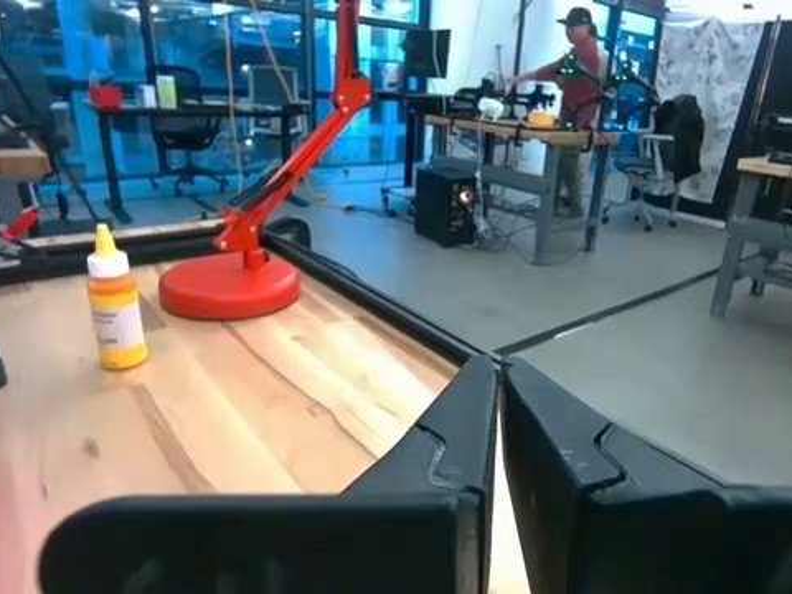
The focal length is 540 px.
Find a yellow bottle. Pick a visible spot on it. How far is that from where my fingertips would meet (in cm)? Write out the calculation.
Where the fingertips would meet: pixel (508, 390), depth ≈ 10.9 cm
Yellow bottle: pixel (113, 282), depth ≈ 42.5 cm
Forward = object depth - fingertip depth = 42.5 - 10.9 = 31.6 cm
Right of the fingertips ≈ -28.4 cm
Down from the fingertips ≈ -3.1 cm
Total distance = √(forward² + right² + down²) = √(31.6² + (-28.4)² + (-3.1)²) = 42.6 cm
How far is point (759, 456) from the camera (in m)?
1.61
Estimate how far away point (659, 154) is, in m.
3.77
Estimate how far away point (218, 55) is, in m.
3.56
